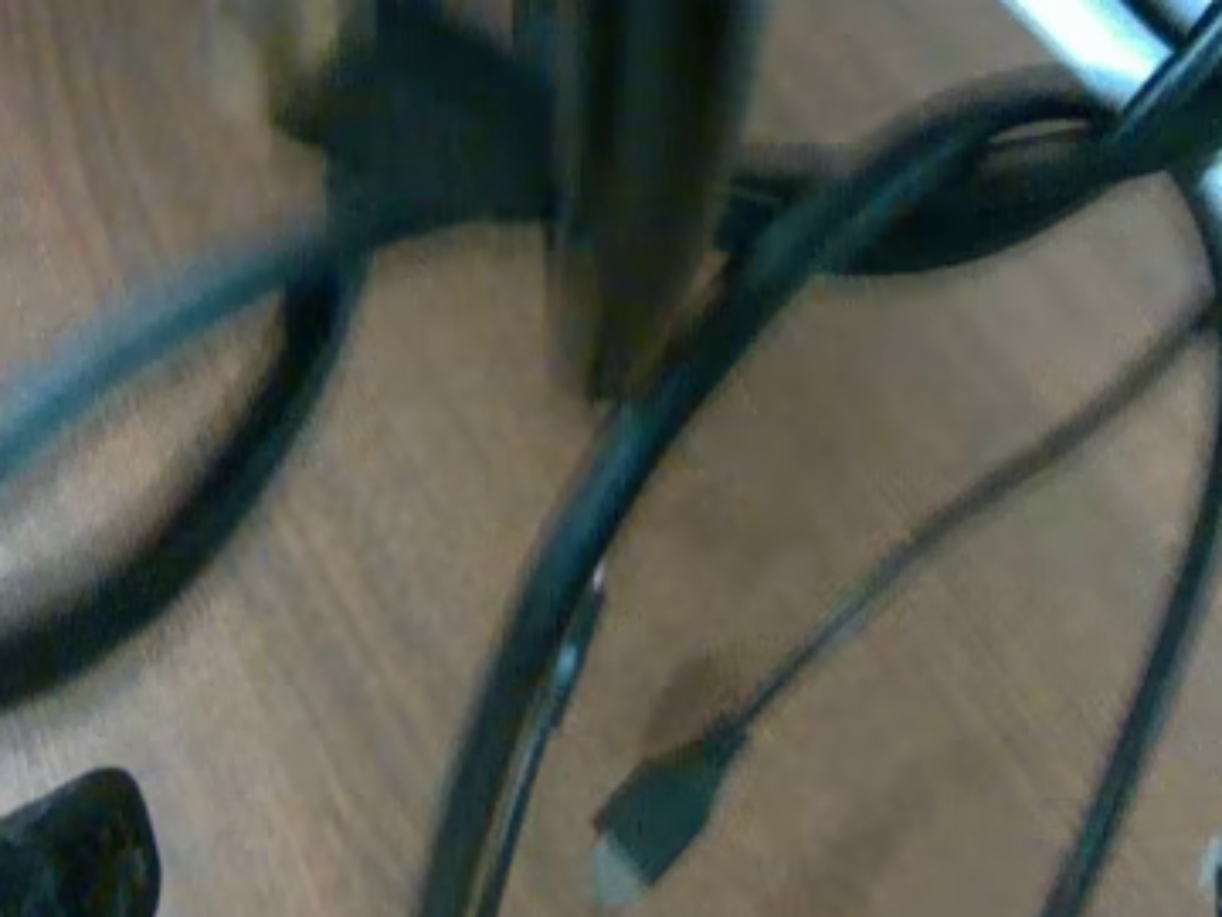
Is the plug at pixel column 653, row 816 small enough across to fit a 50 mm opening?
Yes
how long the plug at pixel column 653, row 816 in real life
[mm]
58 mm
